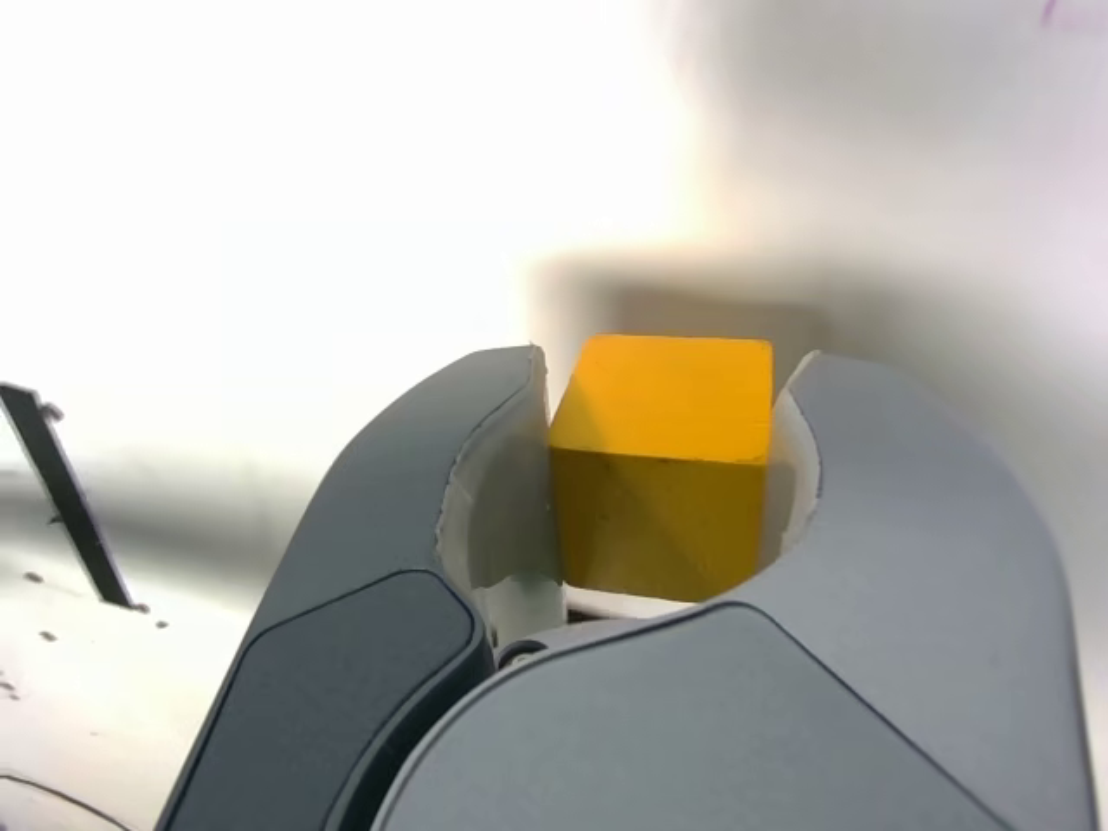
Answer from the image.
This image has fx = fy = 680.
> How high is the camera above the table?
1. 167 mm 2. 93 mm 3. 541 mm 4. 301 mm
1
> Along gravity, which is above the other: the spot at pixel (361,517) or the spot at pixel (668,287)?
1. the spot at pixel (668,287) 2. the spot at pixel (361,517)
2
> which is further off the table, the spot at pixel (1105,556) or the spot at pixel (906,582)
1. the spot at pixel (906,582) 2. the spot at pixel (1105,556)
1
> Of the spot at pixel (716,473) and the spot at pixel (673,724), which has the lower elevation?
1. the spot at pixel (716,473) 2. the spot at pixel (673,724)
1
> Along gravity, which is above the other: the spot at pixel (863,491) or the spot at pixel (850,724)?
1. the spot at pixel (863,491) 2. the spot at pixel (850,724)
2
